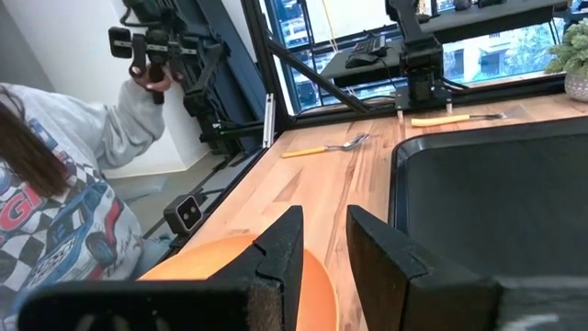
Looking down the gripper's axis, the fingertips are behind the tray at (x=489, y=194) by 25 cm.
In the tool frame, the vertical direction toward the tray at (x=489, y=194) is down.
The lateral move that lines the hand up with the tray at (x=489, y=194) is 23 cm to the right.
